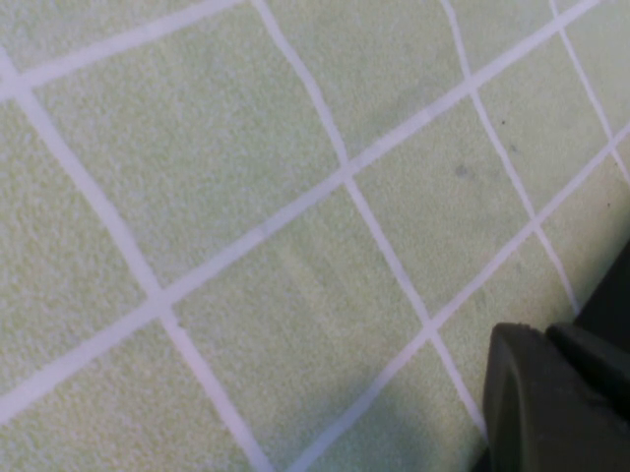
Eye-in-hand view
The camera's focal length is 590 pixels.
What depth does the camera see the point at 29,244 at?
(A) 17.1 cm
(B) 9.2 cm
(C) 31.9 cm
B
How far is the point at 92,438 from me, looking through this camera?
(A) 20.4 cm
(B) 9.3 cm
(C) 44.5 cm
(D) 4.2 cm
B
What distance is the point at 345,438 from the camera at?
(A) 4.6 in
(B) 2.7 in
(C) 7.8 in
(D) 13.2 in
A
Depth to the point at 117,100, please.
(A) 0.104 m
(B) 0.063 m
A
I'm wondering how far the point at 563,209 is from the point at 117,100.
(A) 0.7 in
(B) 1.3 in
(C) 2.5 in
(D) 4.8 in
D
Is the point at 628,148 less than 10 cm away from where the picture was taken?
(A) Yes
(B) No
B
